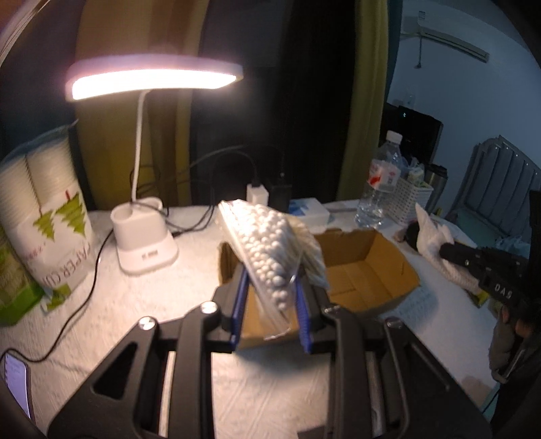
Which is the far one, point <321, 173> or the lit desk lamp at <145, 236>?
point <321, 173>
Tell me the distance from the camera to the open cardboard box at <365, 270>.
328 millimeters
